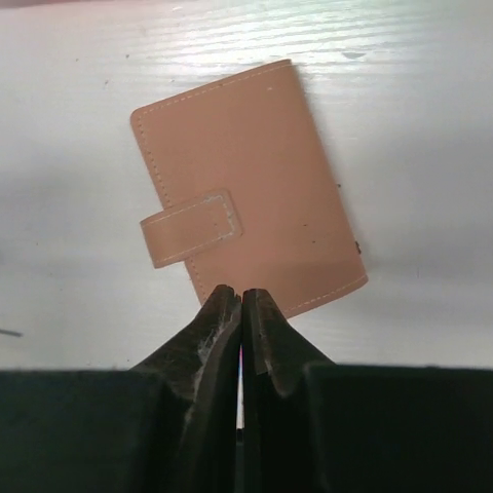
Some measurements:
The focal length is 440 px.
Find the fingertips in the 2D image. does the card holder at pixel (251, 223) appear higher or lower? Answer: higher
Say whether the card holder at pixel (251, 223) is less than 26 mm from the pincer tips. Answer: no
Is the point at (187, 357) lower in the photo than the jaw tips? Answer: yes
